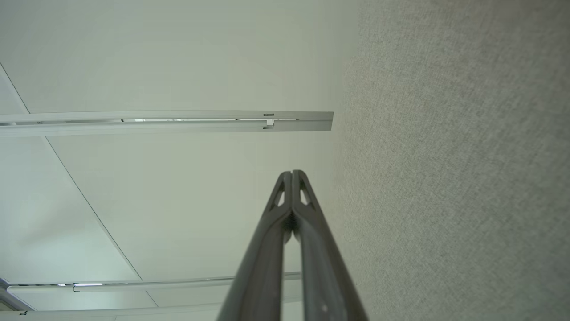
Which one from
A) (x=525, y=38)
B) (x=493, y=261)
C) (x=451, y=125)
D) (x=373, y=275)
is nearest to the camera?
(x=525, y=38)

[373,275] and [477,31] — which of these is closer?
[477,31]

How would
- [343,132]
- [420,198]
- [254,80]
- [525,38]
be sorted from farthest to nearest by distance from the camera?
[254,80] → [343,132] → [420,198] → [525,38]

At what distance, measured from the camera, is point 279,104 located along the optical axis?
71.8cm

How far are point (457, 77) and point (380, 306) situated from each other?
24.0cm

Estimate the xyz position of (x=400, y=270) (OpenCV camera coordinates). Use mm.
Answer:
(109, 105, 204)

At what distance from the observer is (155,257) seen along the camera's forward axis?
3.481ft

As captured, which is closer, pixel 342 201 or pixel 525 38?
pixel 525 38

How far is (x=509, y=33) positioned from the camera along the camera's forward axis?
0.354 ft

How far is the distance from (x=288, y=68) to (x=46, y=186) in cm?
96.2

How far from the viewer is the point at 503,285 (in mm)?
114

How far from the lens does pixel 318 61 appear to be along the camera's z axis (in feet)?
2.127

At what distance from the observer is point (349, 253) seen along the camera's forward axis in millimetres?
322

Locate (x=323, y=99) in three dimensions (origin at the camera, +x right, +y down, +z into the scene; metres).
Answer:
(0.126, -0.198, 0.720)

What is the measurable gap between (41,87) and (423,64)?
0.924 m

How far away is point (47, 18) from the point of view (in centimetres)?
51.1

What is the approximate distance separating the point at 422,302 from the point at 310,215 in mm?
177

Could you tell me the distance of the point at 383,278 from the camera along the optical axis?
232 millimetres

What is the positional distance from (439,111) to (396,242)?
126mm

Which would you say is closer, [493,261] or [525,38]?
[525,38]

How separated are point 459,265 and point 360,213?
144 millimetres

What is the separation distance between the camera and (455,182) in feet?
0.476

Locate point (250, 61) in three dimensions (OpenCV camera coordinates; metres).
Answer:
(-0.100, -0.284, 0.632)
